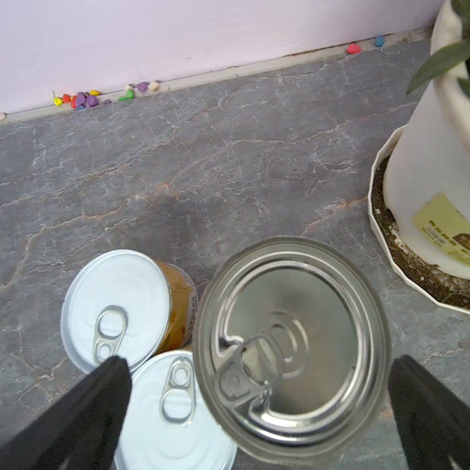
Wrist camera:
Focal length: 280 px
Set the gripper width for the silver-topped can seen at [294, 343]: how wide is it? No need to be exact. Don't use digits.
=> nine centimetres
